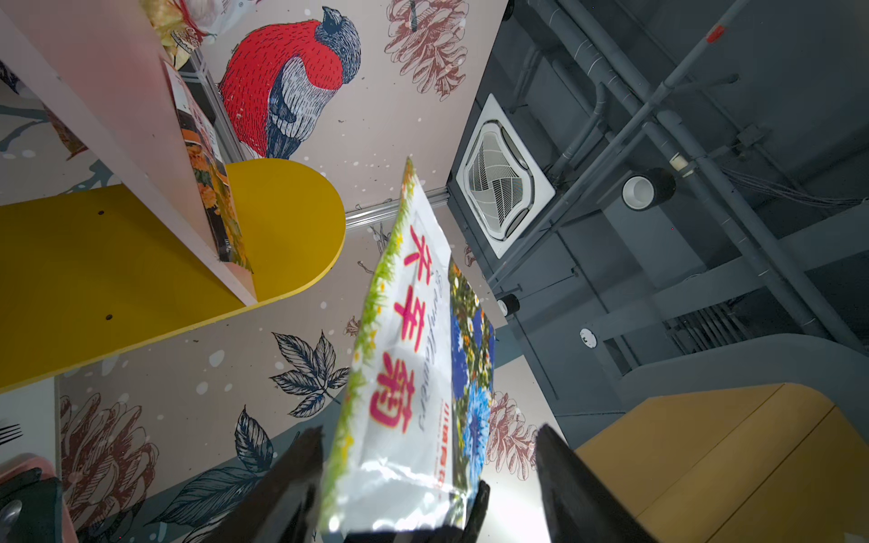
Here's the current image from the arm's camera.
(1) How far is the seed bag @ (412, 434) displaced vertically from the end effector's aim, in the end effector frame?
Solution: up: 0.001 meters
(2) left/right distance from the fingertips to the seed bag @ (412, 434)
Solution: left: 0.005 meters
